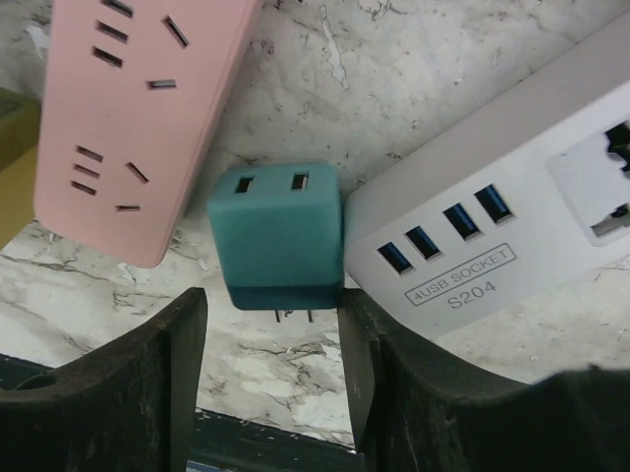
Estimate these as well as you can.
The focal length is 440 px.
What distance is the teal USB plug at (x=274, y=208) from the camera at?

12.8 cm

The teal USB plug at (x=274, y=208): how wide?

3.9 cm

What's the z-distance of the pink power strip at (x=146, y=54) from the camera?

10.6 cm

